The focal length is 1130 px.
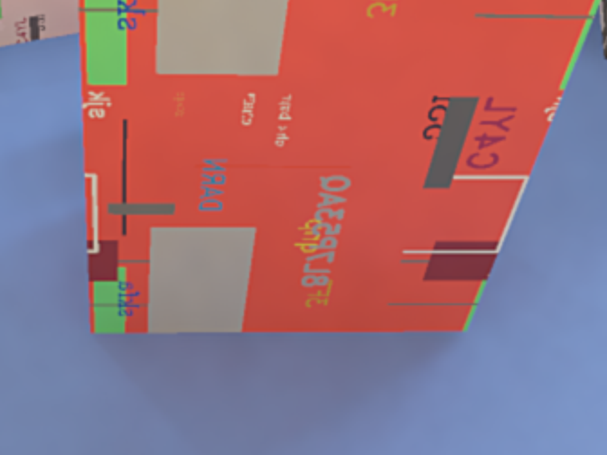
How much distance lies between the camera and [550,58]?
0.33m

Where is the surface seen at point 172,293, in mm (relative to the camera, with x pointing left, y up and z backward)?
(47, -24, -402)

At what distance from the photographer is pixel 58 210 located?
1.484 ft

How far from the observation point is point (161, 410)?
40.2cm

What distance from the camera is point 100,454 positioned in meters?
0.39

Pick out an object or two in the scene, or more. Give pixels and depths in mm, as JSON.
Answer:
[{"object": "box", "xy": [327, 13], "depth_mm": 307}]

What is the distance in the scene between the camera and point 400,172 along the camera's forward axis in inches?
14.26

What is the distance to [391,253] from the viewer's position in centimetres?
39.6

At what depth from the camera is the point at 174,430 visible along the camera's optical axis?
398 mm

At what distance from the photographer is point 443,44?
1.050 feet
